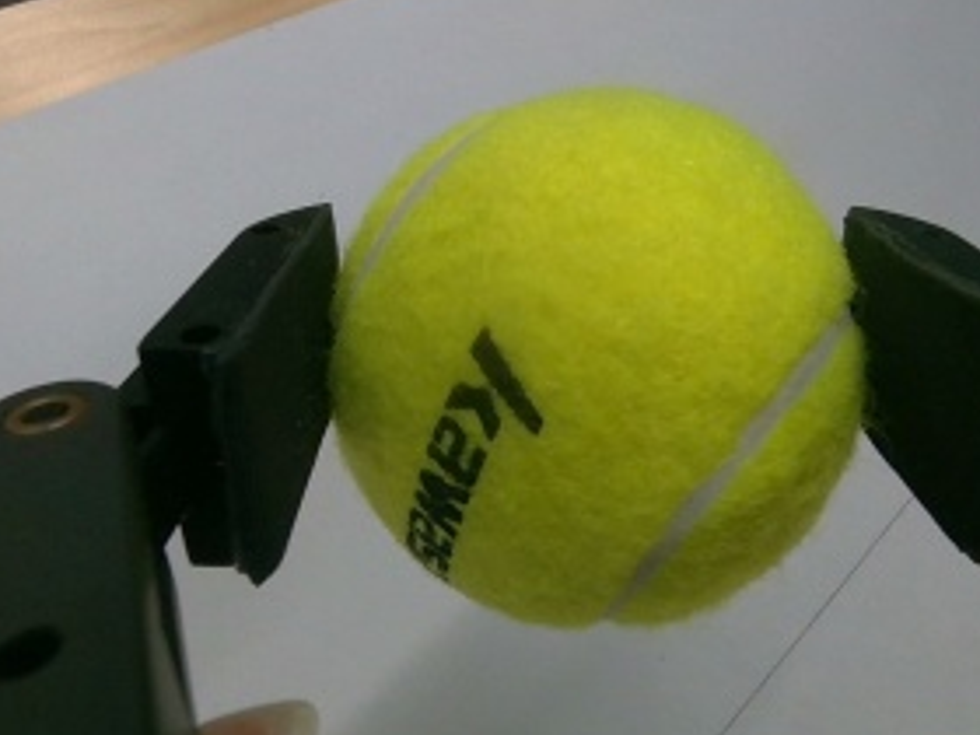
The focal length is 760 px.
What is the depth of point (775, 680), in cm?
18.9
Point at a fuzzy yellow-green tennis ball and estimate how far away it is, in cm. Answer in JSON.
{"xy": [596, 351], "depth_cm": 6.1}
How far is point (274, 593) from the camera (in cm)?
18.6
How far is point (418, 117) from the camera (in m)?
0.298
